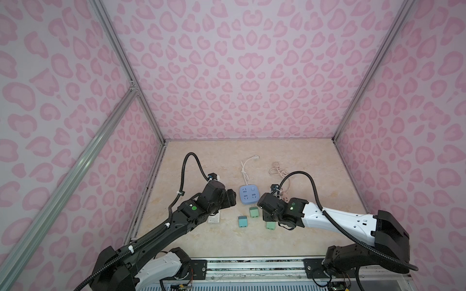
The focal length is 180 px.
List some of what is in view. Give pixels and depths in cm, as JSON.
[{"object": "teal plug adapter", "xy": [243, 221], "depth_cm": 86.2}, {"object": "aluminium frame diagonal bar", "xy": [55, 199], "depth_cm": 53.2}, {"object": "aluminium base rail", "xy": [271, 271], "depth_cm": 75.4}, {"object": "white power strip cable", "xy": [255, 157], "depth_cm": 111.2}]
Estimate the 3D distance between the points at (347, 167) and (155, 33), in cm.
125.3
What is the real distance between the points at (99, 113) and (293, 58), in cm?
89.7
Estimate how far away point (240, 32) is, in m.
0.794
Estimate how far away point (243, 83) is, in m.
0.973
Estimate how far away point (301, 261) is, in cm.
77.8
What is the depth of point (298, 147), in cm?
119.2
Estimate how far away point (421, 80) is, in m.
0.694
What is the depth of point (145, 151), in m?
1.081
